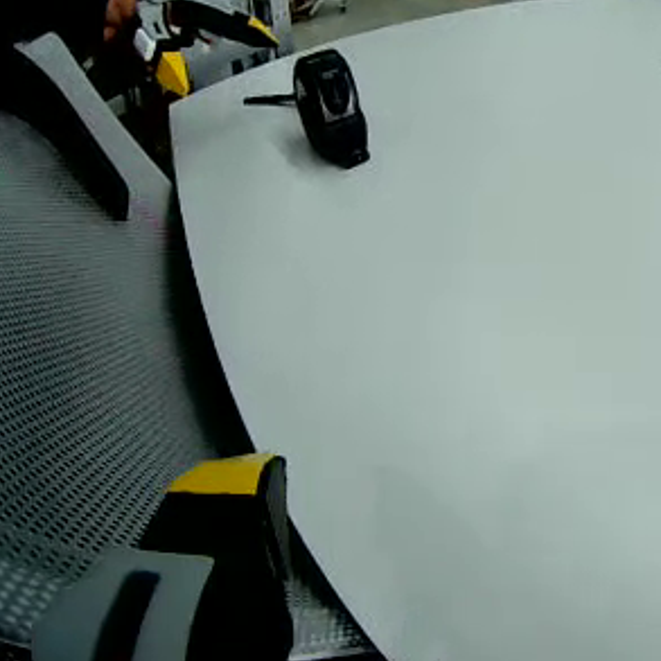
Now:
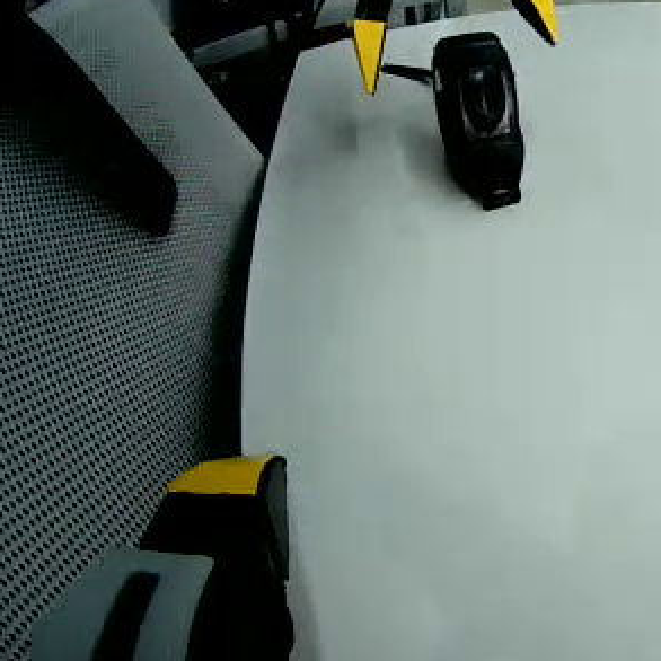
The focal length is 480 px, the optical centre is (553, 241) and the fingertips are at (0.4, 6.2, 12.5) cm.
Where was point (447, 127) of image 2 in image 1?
[309, 121]
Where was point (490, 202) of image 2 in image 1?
[349, 163]
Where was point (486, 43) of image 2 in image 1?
[329, 56]
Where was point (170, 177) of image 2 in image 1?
[122, 179]
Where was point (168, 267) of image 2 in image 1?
[130, 247]
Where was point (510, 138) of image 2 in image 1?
[356, 116]
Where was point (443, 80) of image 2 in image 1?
[304, 85]
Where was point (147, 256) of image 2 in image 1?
[112, 242]
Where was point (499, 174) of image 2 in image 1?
[353, 143]
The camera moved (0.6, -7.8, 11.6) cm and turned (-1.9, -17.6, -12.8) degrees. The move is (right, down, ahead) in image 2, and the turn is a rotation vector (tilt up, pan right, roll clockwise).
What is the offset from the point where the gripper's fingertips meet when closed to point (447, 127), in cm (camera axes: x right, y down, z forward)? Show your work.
Same point in image 1: (309, 121)
Lens distortion: too large to triangulate
Depth by eye ≈ 29.1 cm
Right of the camera ≈ -6.7 cm
Down from the camera ≈ -7.2 cm
Offset = (right, down, depth) − fingertips = (-6.7, -7.2, 29.1) − (0.4, 6.2, 12.5) = (-7.1, -13.4, 16.6) cm
Would closing now pinch that exact spot? no
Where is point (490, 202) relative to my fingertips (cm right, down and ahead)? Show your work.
Same point in image 1: (349, 163)
Lens distortion: too large to triangulate
Depth by eye ≈ 28.5 cm
Right of the camera = (x − centre x) × depth ÷ focal length = (490 − 553) × 28.5 ÷ 480 = -3.7 cm
Down from the camera = (y − centre y) × depth ÷ focal length = (202 − 241) × 28.5 ÷ 480 = -2.3 cm
Offset = (right, down, depth) − fingertips = (-3.7, -2.3, 28.5) − (0.4, 6.2, 12.5) = (-4.1, -8.5, 16.0) cm
Would closing now pinch that exact spot? no
